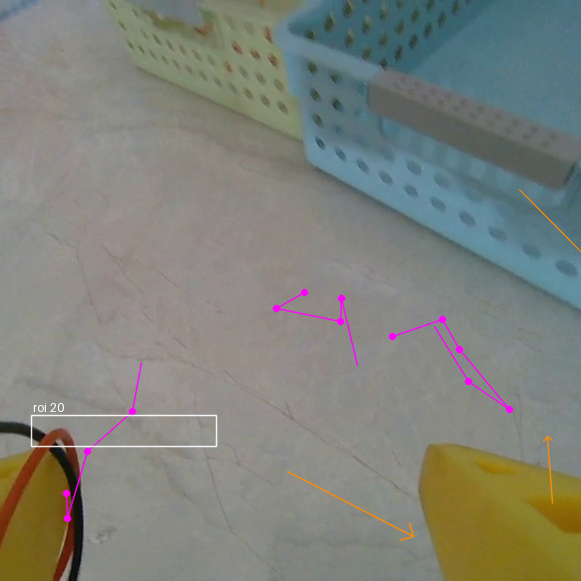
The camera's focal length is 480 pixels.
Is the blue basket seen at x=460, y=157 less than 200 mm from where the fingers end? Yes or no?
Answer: Yes.
